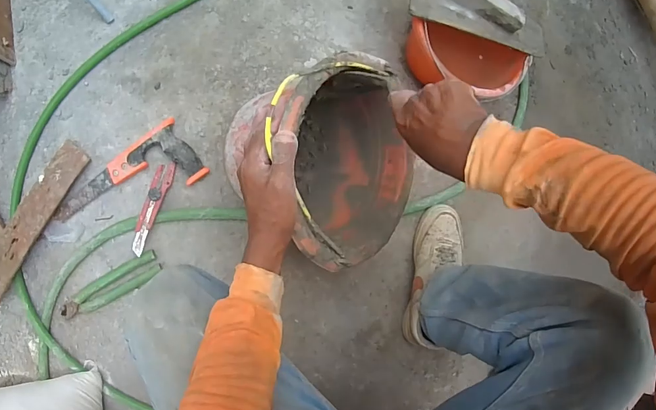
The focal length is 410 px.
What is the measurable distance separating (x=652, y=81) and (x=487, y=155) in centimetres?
123.0

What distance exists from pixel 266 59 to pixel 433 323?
56.5cm

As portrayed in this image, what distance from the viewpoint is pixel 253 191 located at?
42.7cm

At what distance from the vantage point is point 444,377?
797 millimetres

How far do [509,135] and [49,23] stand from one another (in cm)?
85.1

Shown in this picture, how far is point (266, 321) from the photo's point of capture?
0.39m

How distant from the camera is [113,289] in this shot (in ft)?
2.09

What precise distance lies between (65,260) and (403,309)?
658 millimetres

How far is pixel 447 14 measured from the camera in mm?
612

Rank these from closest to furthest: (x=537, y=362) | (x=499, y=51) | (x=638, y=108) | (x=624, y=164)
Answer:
(x=624, y=164) < (x=537, y=362) < (x=499, y=51) < (x=638, y=108)

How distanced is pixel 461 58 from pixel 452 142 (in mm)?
373

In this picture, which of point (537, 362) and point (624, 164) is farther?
point (537, 362)

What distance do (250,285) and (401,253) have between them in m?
0.43

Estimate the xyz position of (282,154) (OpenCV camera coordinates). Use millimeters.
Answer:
(-46, -51, 402)

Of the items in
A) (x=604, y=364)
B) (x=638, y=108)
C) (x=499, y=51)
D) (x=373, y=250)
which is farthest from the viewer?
(x=638, y=108)

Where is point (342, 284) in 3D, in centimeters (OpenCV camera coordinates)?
(2.6, 14.7, 74.2)

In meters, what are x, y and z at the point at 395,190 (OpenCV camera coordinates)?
(0.110, -0.024, 0.655)

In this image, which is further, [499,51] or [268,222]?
[499,51]

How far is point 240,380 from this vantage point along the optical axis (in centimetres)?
35.2

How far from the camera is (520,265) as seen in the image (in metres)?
0.81

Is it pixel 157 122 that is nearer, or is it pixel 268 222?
pixel 268 222

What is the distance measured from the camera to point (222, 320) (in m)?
0.39

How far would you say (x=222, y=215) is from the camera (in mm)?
691
